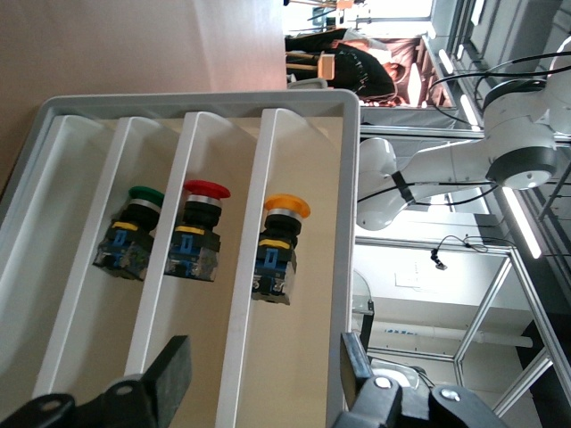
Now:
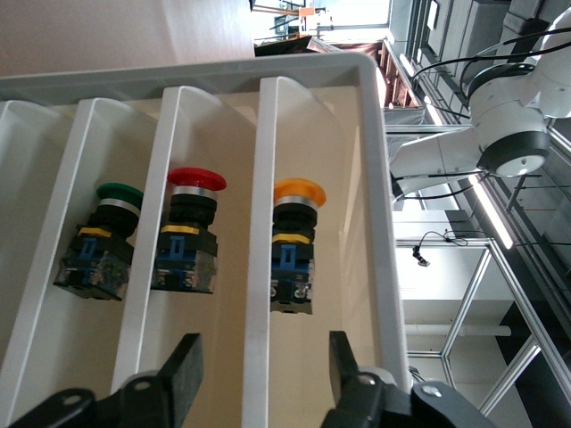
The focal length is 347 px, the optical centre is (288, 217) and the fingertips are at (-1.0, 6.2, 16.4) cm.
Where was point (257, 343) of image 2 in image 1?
[238, 322]
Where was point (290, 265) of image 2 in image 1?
[272, 264]
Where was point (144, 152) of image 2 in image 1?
[169, 159]
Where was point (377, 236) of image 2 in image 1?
[339, 247]
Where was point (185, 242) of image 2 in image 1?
[192, 240]
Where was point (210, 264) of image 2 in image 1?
[212, 258]
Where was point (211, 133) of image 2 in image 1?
[224, 148]
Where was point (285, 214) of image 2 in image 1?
[274, 223]
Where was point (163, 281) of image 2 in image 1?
[174, 269]
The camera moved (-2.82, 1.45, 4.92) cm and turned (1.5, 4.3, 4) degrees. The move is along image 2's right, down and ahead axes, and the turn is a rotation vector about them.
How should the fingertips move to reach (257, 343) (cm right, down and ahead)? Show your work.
Same point in image 1: (238, 322)
Lens distortion: small
With the camera's turn undone = (238, 322) rotated by (-1.5, -4.3, -4) degrees = (219, 338)
Disparity in x = 219 - 257 = -38 px
Pixels from centre = 219 - 288 = -69 px
Depth = (focal length × move right - pixels from centre × move ahead) / disparity = (347 × (-2.82) - (-69) × 4.92) / (-38) = (-978.54 - (-339.48)) / (-38) = -639.06 / (-38) = 16.8 cm
Right of the camera = (x - centre x) × depth / focal length = (257 - 288) × 16.8 / 347 = -1.5 cm
Down from the camera = (y - centre y) × depth / focal length = (343 - 217) × 16.8 / 347 = 6.1 cm
Offset = (right, down, depth) - fingertips = (-1.5, 6.1, 16.8) - (-1.0, 6.2, 16.4) = (-0.5, -0.1, 0.4) cm
Is that point where the fingertips would close? yes
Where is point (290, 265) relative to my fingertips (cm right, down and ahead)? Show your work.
Same point in image 1: (272, 264)
Lens distortion: small
With the camera's turn undone = (272, 264) rotated by (-1.5, -4.3, -4) degrees = (249, 276)
Disparity in x = 249 - 290 = -41 px
Pixels from centre = 249 - 288 = -39 px
Depth = (focal length × move right - pixels from centre × move ahead) / disparity = (347 × (-2.82) - (-39) × 4.92) / (-41) = (-978.54 - (-191.88)) / (-41) = -786.66 / (-41) = 19.2 cm
Right of the camera = (x - centre x) × depth / focal length = (290 - 288) × 19.2 / 347 = 0.1 cm
Down from the camera = (y - centre y) × depth / focal length = (265 - 217) × 19.2 / 347 = 2.7 cm
Offset = (right, down, depth) - fingertips = (0.1, 2.7, 19.2) - (-1.0, 6.2, 16.4) = (1.1, -3.5, 2.8) cm
Is that point where the fingertips would close? no
